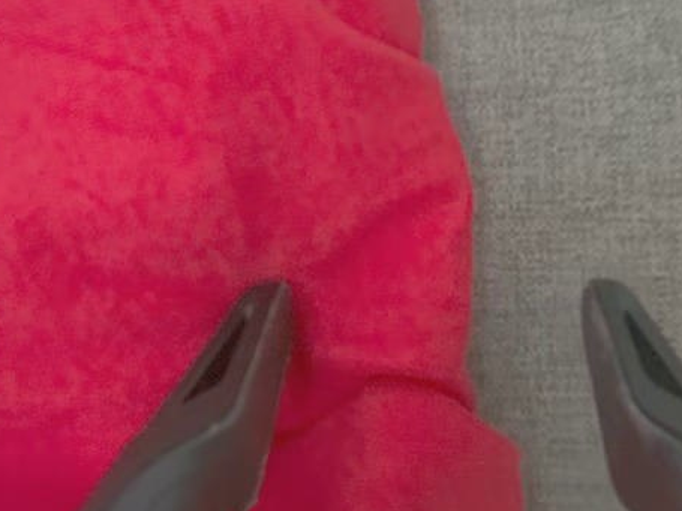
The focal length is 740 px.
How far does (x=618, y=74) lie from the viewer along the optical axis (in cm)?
10.4

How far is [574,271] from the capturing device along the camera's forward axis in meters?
0.106

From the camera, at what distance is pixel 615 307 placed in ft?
0.301

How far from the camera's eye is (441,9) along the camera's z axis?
11.5cm

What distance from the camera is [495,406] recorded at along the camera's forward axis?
110 mm

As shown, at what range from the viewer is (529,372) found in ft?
0.356

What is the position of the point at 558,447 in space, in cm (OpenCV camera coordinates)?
(3.2, 2.9, 10.7)

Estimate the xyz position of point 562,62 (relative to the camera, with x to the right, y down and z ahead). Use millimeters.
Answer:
(34, -30, 108)

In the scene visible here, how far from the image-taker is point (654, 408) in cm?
7.7

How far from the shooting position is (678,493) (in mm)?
69

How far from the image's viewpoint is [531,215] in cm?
10.9
